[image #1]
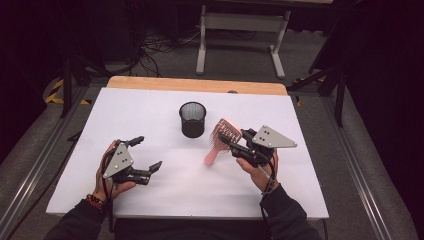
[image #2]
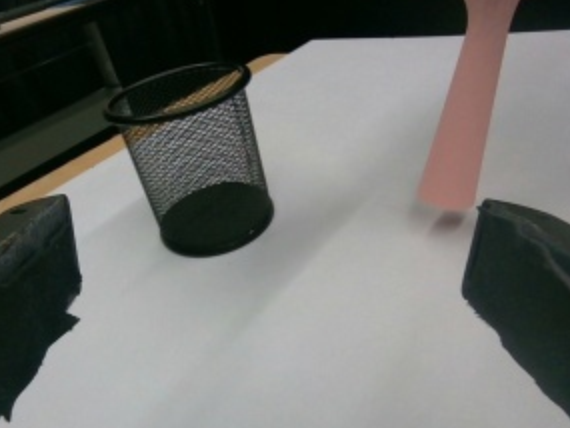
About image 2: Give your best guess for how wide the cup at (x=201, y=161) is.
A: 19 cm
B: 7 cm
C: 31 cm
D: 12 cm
B: 7 cm
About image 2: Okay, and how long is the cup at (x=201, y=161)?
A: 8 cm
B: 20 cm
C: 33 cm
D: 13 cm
D: 13 cm
